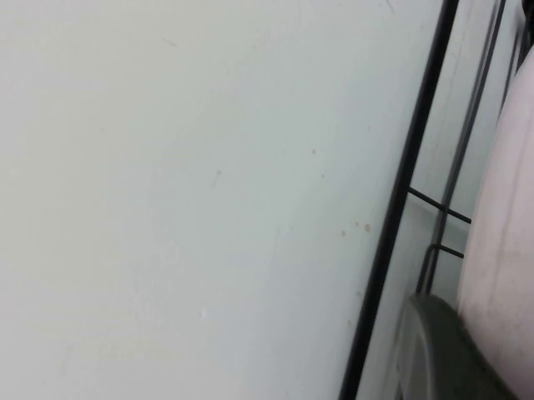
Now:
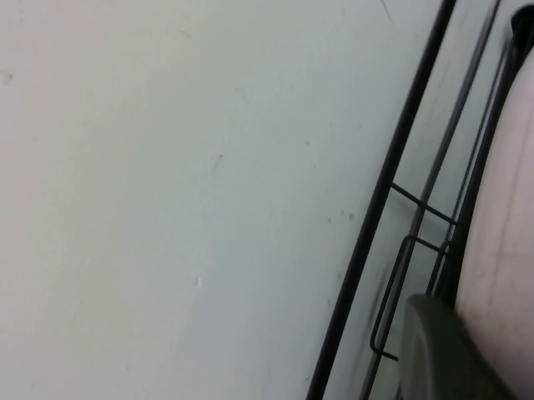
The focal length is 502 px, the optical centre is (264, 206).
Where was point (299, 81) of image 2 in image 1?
[299, 84]
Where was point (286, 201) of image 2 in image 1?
[294, 216]
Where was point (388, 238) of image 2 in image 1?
[409, 248]
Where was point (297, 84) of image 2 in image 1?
[297, 88]
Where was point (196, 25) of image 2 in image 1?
[179, 30]
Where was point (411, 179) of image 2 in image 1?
[430, 181]
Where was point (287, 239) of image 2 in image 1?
[298, 258]
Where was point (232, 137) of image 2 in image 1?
[229, 151]
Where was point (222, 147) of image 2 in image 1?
[218, 163]
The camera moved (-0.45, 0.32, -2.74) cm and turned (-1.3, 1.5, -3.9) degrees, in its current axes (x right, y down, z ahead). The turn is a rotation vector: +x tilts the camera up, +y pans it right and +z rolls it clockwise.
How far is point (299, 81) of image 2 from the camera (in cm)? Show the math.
Match in image 1: (299, 84)
Lens distortion: small
Without the rotation = (299, 84) rotated by (1.3, -1.5, 3.9) degrees = (295, 74)
Disparity in y = 74 − 81 = -7 px, too small to triangulate
Depth by eye ≈ 30.6 cm
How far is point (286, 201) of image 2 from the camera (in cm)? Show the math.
Match in image 1: (294, 216)
Lens distortion: small
Without the rotation = (294, 216) rotated by (1.3, -1.5, 3.9) degrees = (280, 206)
Disparity in x = 280 − 286 = -6 px, too small to triangulate
Depth by eye ≈ 31.3 cm
